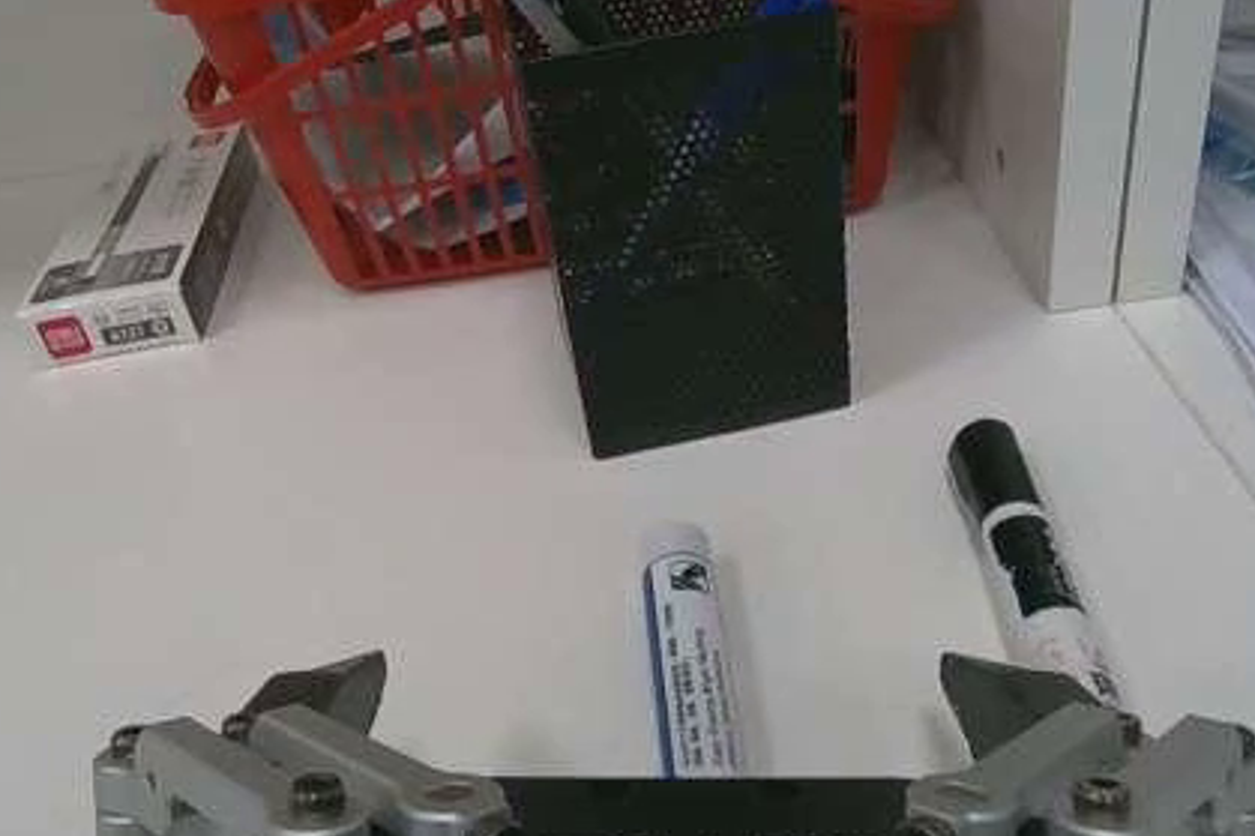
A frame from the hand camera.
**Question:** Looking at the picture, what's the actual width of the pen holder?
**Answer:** about 7.1 centimetres

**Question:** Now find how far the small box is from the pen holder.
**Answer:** about 23.8 centimetres

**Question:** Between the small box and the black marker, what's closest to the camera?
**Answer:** the black marker

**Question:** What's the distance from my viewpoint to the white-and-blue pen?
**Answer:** about 23.8 centimetres

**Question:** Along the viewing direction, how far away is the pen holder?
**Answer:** about 27.8 centimetres

